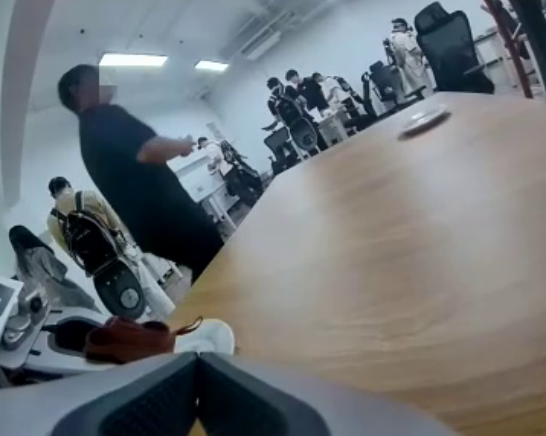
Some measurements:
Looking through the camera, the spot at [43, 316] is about 14 centimetres away.
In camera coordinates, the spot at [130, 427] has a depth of 5 centimetres.
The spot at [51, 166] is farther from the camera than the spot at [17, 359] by 197 centimetres.
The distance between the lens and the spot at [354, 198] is 44 centimetres.
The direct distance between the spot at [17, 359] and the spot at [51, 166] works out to 336 centimetres.
